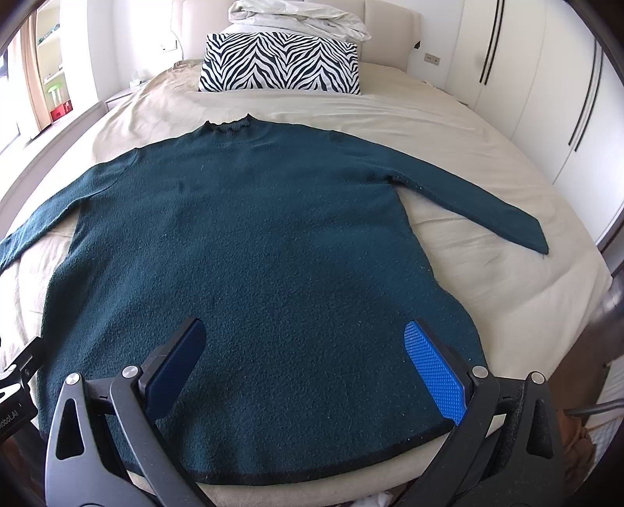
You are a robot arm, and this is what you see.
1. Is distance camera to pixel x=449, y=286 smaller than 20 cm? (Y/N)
N
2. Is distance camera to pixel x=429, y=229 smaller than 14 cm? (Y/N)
N
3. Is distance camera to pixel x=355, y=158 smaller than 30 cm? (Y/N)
N
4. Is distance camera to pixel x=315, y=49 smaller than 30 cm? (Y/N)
N
